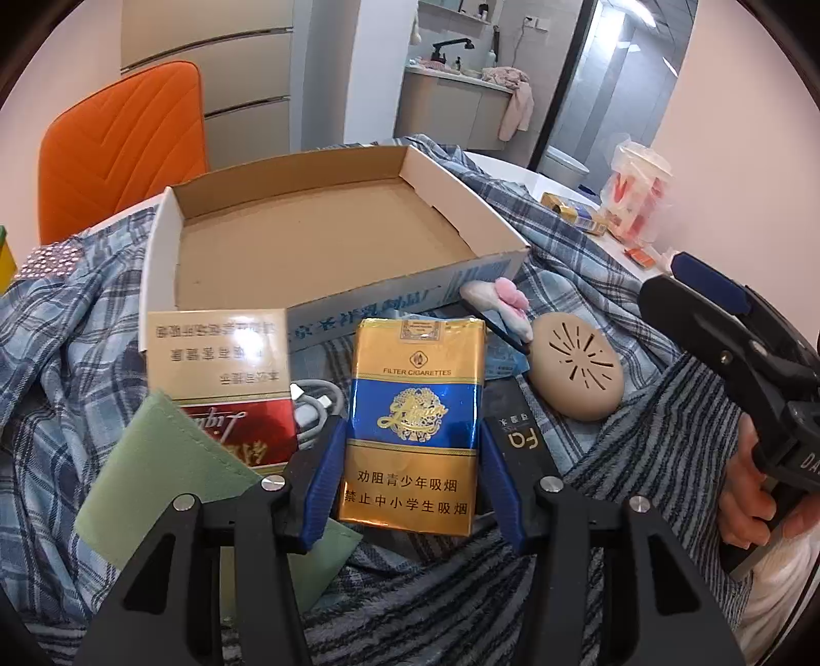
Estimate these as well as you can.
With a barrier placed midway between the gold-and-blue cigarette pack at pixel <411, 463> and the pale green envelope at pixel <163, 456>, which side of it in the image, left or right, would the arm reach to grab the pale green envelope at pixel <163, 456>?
left
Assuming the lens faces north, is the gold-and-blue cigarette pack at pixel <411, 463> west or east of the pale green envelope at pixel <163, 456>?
east
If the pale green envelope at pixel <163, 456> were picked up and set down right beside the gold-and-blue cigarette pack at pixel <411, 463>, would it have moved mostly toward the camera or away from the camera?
away from the camera
